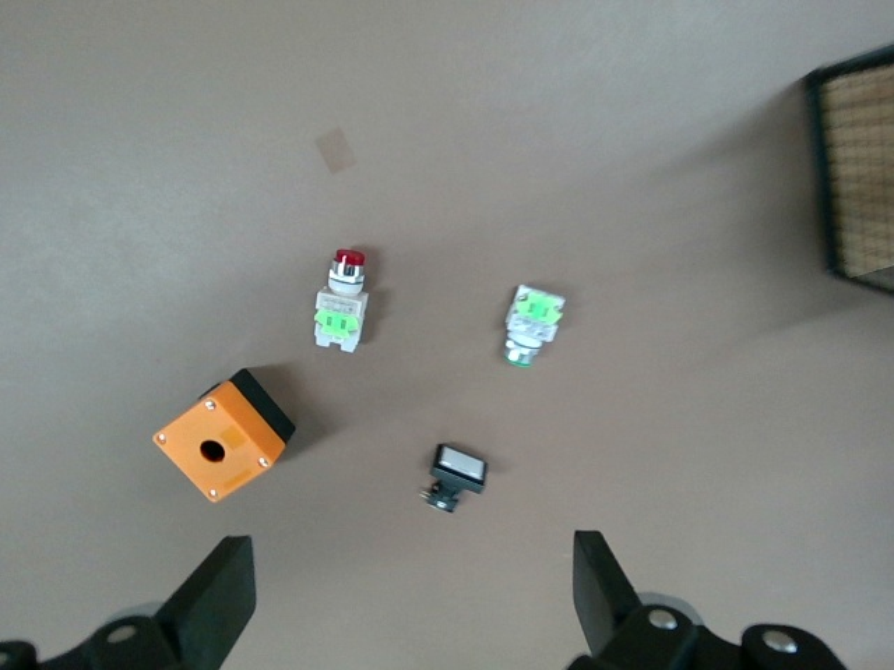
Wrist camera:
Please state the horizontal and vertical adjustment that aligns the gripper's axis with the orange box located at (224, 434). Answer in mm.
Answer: The gripper should go 176 mm to the left and 38 mm down.
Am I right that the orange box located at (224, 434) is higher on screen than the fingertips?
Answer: Yes.
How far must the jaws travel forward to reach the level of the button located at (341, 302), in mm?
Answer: Still 282 mm.
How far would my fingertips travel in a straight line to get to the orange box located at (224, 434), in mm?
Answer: Estimated at 327 mm.
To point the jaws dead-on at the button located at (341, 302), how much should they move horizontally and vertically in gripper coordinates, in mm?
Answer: The sideways and vertical offset from the gripper's axis to the button located at (341, 302) is 79 mm to the left and 69 mm up.
